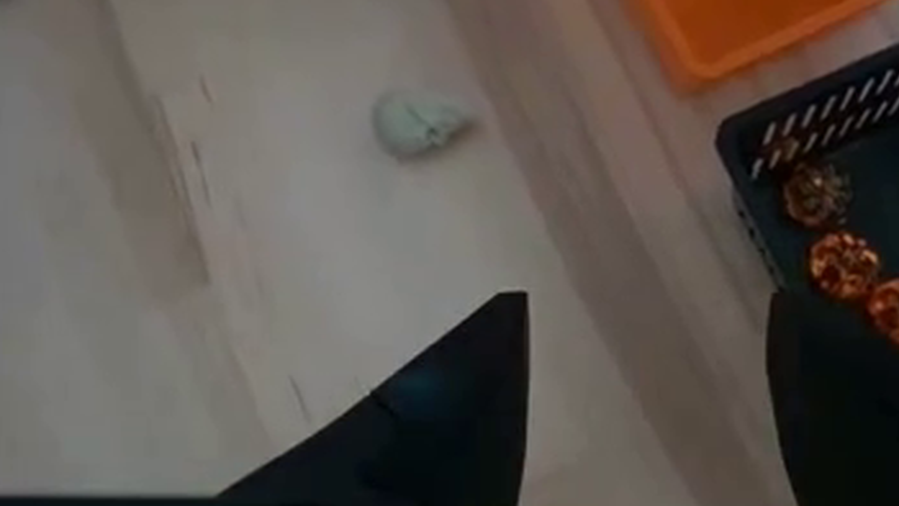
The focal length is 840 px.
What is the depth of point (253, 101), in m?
0.296
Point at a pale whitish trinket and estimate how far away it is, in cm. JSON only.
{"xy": [422, 119], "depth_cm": 28.5}
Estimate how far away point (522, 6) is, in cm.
31.0
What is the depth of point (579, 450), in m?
0.270
